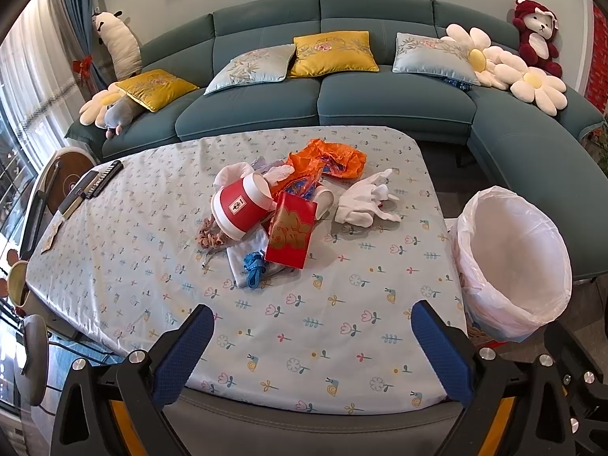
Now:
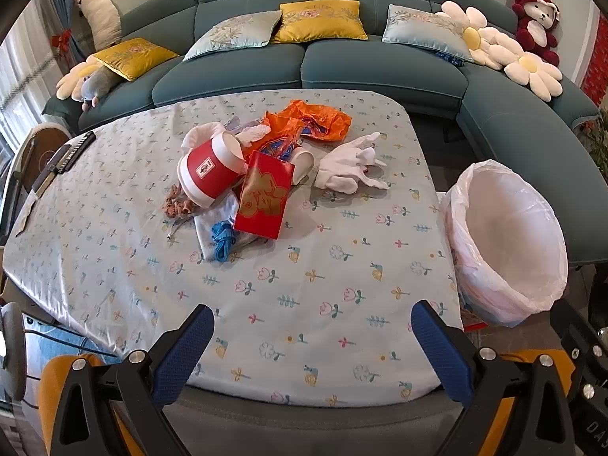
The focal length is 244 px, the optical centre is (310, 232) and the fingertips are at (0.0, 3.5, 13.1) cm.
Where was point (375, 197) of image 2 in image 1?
[389, 229]
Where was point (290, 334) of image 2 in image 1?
[314, 351]
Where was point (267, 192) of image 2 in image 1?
[293, 228]
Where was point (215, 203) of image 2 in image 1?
[246, 236]
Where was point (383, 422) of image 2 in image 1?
[395, 427]
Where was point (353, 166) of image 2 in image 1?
[368, 202]
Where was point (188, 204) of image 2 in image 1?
[221, 236]
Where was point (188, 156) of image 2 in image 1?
[221, 193]
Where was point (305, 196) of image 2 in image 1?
[327, 230]
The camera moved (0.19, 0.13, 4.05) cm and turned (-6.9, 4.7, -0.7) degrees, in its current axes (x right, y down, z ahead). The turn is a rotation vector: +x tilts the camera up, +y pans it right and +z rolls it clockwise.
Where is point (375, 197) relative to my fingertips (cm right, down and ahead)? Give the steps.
Match in image 1: (389, 229)
Lens distortion: small
Without the rotation = (389, 229) rotated by (6.9, -4.7, 0.7) degrees = (368, 201)
Parallax in x = 368 - 375 = -7 px, too small to triangulate
Depth by eye ≈ 32.4 cm
Right of the camera ≈ 8.9 cm
Down from the camera ≈ -4.8 cm
From the fingertips = (right, down, depth) - fingertips = (8.9, -4.8, 32.4) - (0.0, 3.5, 13.1) = (8.9, -8.3, 19.3) cm
Between the fingers? no
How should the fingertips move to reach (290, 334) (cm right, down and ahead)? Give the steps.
Match in image 1: (314, 351)
Lens distortion: too large to triangulate
Depth by eye ≈ 23.4 cm
Right of the camera ≈ -2.0 cm
Down from the camera ≈ 10.5 cm
From the fingertips = (right, down, depth) - fingertips = (-2.0, 10.5, 23.4) - (0.0, 3.5, 13.1) = (-2.0, 7.0, 10.3) cm
Between the fingers? no
